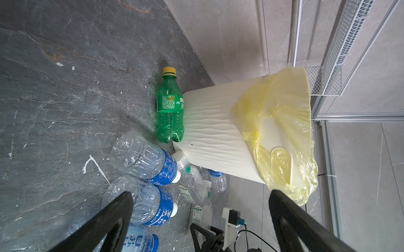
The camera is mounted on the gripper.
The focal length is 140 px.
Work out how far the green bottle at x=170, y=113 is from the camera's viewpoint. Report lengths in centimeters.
30.5

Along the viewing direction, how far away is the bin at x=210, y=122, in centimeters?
31.3

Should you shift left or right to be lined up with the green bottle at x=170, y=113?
left

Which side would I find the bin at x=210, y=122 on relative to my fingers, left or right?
right

